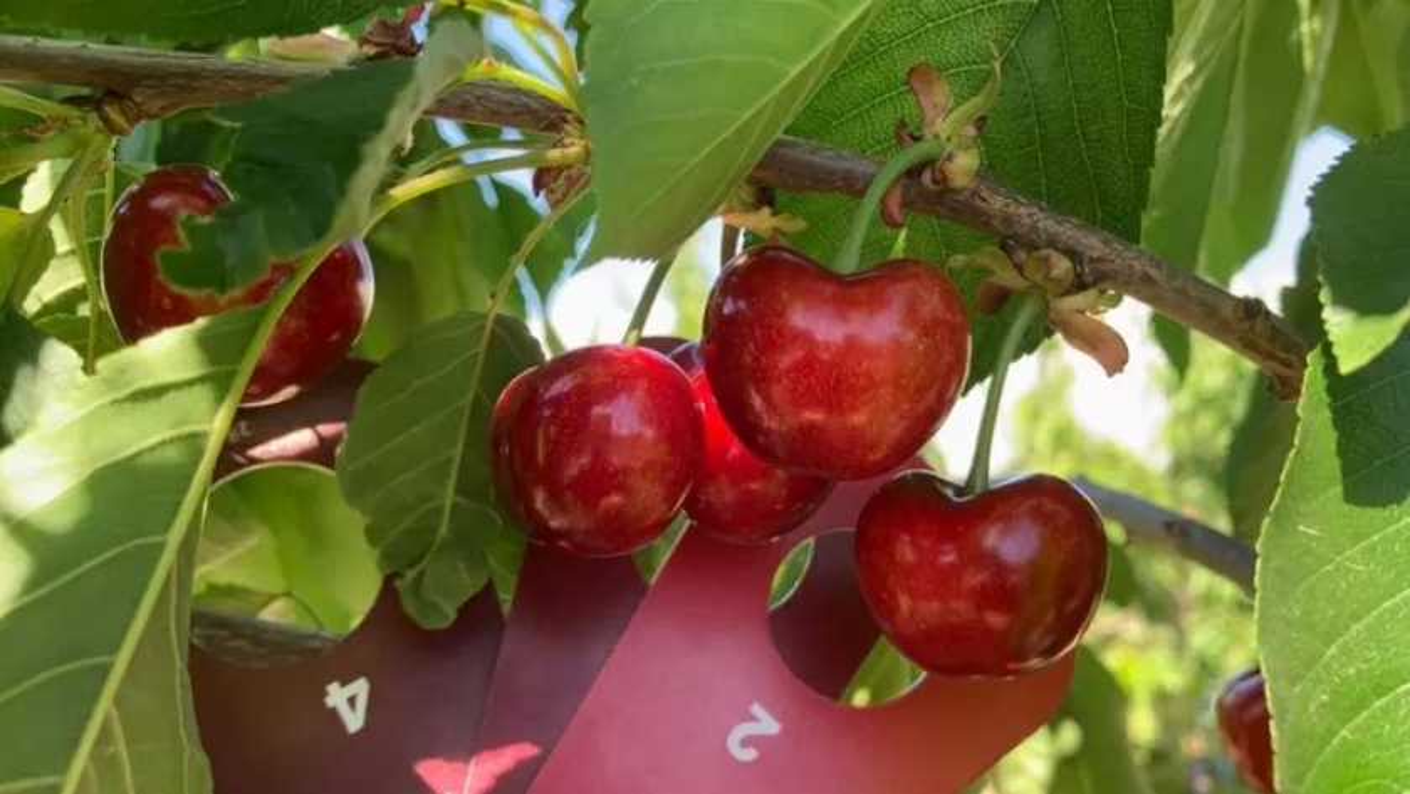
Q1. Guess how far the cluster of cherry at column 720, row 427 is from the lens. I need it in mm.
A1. About 268mm from the camera.

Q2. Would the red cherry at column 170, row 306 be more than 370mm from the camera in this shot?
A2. no

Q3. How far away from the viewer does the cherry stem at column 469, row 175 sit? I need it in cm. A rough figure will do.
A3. I'd estimate 25cm.

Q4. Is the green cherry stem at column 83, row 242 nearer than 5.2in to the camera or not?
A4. no

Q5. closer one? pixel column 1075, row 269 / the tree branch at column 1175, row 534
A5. Pixel column 1075, row 269 is the nearer one.

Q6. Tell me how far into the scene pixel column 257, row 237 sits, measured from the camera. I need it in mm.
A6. Its depth is about 203mm.

